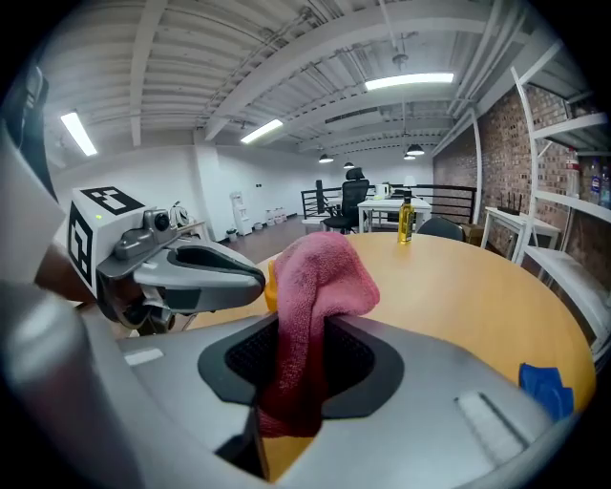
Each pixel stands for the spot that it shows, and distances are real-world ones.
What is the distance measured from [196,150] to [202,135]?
0.434 m

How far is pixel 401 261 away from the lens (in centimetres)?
40.4

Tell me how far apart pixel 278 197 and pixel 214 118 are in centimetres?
323.4

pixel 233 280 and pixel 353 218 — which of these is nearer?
pixel 233 280

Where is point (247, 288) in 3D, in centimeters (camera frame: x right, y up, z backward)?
(-4.6, -4.0, -11.1)

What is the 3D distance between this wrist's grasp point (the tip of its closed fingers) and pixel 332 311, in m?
0.034

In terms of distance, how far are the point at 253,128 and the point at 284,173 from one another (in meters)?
2.072

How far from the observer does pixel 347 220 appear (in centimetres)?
213.6

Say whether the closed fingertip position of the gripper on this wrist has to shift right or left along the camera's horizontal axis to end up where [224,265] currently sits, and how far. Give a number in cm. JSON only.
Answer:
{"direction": "left", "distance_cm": 7.5}

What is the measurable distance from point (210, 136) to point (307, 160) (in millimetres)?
4183

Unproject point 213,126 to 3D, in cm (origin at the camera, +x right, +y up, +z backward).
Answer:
(-192.4, 241.1, -227.2)

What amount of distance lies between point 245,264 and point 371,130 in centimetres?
526.5

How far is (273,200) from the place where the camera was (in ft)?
16.345

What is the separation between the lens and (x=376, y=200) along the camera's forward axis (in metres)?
1.889

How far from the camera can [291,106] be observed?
100.63 inches

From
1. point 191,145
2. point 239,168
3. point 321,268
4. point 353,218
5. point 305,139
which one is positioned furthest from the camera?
point 305,139

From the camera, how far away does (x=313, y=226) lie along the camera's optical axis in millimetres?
4165

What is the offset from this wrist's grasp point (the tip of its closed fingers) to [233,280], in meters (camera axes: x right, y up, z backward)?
(-0.050, 0.021, -0.001)

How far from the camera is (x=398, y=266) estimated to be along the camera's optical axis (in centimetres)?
37.8

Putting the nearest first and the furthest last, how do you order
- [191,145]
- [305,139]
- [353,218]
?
[353,218] → [191,145] → [305,139]

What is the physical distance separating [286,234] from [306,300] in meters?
3.688

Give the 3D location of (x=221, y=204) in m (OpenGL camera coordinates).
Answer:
(-2.155, 0.916, -3.381)

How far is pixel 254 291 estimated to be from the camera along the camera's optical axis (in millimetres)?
115

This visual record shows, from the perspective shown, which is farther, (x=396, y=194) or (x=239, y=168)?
(x=239, y=168)

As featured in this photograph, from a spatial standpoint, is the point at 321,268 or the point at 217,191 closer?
the point at 321,268

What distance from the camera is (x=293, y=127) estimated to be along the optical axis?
3.221m

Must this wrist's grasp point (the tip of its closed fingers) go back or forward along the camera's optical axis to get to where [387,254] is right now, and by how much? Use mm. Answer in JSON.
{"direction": "forward", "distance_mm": 351}
